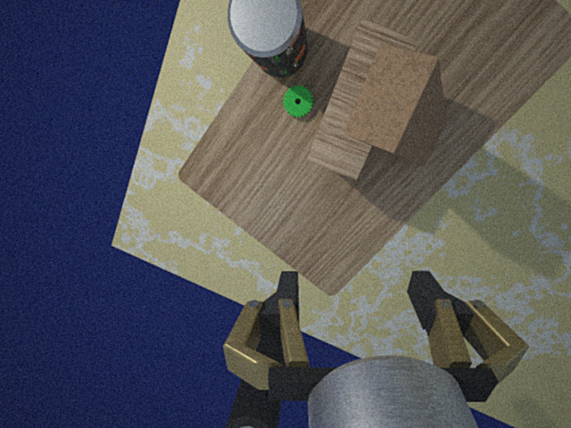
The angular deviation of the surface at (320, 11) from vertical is 90 degrees.
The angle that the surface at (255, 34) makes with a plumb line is 90 degrees.
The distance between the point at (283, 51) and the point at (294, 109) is 11.2 cm.
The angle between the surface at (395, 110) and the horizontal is 24 degrees.
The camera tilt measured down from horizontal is 73 degrees.
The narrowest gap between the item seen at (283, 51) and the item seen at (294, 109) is 1.4 cm.
